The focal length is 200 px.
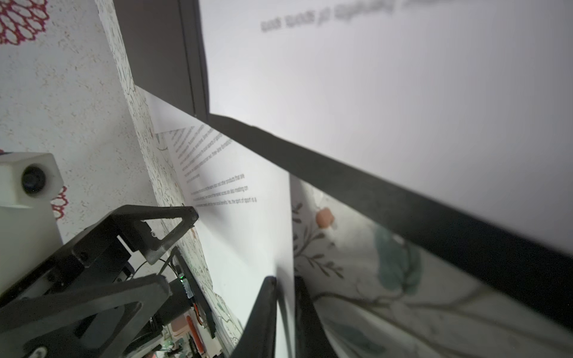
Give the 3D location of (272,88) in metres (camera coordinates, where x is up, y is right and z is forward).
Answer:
(0.025, -0.004, 0.061)

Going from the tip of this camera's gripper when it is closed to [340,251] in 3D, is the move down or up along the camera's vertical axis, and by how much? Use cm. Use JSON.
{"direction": "up", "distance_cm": 2.6}

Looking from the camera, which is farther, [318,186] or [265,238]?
[265,238]

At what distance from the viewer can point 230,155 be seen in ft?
0.34

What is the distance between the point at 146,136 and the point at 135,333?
32.8 centimetres

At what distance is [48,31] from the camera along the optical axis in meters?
0.42

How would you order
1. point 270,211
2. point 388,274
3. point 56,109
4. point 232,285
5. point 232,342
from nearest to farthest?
point 388,274, point 270,211, point 232,285, point 232,342, point 56,109

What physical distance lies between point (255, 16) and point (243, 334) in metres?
0.09

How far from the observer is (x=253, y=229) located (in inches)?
4.51

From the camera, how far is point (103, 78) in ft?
1.58

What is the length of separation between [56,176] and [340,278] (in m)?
0.21

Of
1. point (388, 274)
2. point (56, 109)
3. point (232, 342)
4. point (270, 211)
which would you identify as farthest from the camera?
point (56, 109)

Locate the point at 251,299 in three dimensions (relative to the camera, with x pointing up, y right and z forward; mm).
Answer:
(-89, -25, 151)

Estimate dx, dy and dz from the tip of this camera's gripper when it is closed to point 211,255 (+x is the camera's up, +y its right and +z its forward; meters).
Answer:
(-0.033, -0.080, 0.125)

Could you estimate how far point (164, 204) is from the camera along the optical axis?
42.6cm

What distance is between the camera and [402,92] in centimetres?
3.9

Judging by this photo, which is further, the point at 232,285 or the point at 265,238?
the point at 232,285

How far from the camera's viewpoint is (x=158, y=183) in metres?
0.41

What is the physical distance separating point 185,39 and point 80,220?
657 mm

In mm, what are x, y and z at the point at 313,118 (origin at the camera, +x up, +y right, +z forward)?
(14, 8, 55)

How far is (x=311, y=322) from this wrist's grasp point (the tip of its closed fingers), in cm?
3.1

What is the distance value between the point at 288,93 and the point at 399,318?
6.8cm

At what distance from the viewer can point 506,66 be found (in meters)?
0.03

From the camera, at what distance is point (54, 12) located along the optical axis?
0.42 m

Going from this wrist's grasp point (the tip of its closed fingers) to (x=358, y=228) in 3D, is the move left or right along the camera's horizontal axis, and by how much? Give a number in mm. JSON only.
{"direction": "right", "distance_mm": 23}

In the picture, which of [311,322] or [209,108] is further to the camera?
[209,108]

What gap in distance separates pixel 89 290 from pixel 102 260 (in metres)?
0.09
